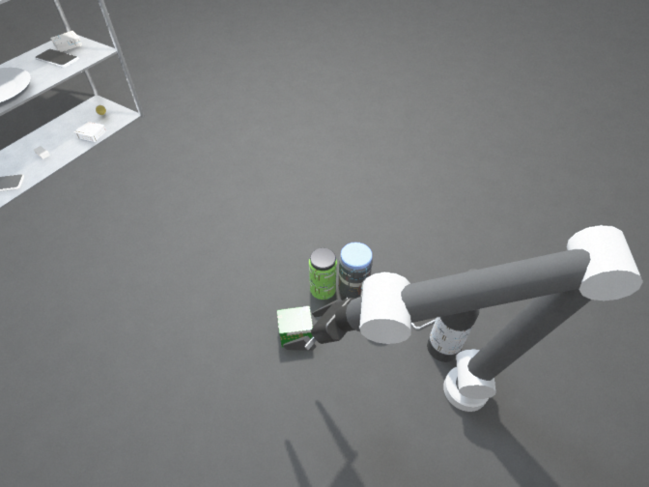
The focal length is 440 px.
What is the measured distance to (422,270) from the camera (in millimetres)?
1252

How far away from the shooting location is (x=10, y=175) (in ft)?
4.94

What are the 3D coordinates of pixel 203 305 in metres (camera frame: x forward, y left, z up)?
(1.170, 0.328, -0.169)

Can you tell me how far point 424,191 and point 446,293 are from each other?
0.87 m

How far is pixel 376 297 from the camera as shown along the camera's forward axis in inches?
25.10

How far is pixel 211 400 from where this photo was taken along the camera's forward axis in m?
1.00

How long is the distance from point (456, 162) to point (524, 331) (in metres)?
0.90

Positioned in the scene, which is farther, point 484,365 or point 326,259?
point 326,259

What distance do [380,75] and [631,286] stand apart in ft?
5.05

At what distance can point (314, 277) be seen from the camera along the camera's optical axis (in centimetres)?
111.6

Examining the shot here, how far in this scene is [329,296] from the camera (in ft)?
3.86

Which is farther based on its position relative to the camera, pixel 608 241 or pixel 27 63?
pixel 27 63

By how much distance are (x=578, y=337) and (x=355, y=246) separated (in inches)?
23.07

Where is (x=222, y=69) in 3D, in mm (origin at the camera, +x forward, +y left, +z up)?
(1988, 468, 798)

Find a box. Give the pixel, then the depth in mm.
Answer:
[294, 324], 1055 mm

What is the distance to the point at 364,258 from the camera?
1.09m

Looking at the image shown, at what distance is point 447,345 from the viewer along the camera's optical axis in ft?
3.33

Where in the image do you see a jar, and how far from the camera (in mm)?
(353, 269), 1086 mm

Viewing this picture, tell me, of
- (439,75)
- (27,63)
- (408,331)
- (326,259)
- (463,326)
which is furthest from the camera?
(439,75)
